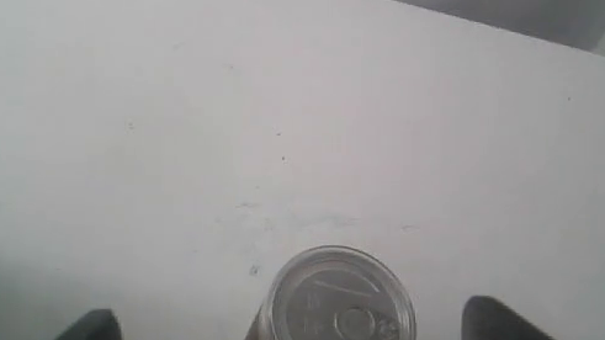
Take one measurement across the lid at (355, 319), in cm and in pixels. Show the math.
Real span ≈ 7.3 cm
Opposite edges: (271, 319), (414, 319)
Span in pixels = 414 - 271 = 143 px
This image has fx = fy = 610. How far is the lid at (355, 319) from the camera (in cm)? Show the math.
Distance = focal length * real span / span in pixels = 610 * 7.3 / 143 = 31.1 cm
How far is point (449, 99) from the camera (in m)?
0.55
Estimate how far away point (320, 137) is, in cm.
50.1
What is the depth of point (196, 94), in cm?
50.3
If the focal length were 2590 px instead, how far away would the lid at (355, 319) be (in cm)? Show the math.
Distance = focal length * real span / span in pixels = 2590 * 7.3 / 143 = 132.2 cm
